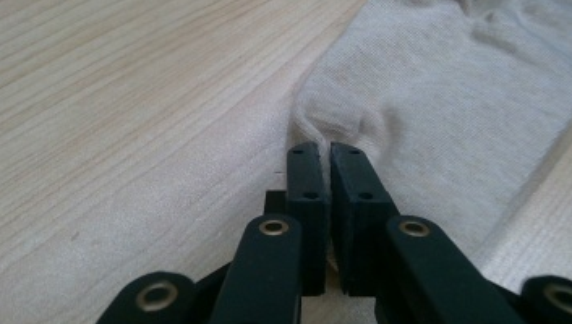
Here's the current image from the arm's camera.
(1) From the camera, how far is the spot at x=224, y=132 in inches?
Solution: 5 inches
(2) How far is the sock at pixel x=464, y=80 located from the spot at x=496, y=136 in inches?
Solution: 1 inch
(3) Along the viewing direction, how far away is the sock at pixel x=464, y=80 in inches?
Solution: 5 inches
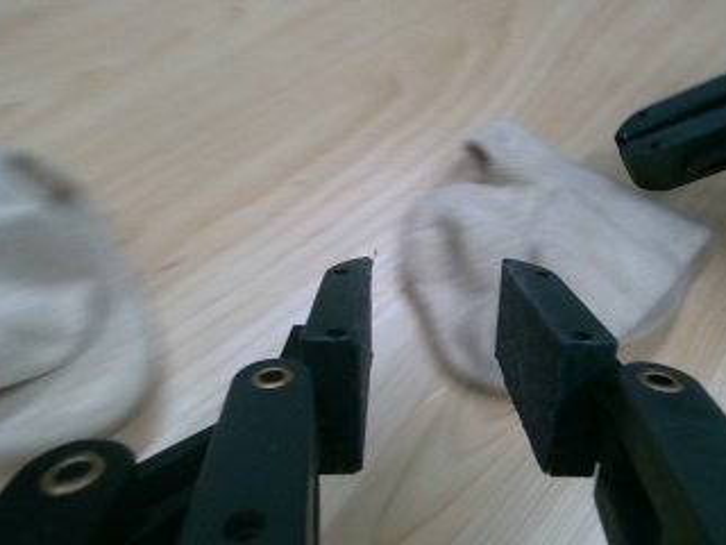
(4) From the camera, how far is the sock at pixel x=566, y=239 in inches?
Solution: 6 inches
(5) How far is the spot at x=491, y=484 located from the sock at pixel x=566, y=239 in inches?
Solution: 3 inches
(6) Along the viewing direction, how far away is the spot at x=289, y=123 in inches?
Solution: 8 inches
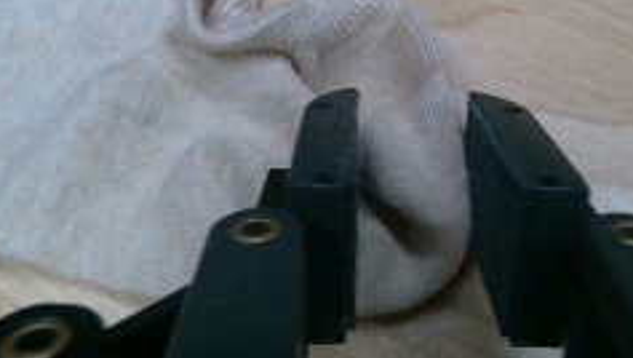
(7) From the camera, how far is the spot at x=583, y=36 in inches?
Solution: 5 inches
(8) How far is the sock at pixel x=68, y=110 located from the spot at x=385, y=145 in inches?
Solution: 2 inches
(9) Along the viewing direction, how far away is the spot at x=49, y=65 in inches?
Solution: 5 inches
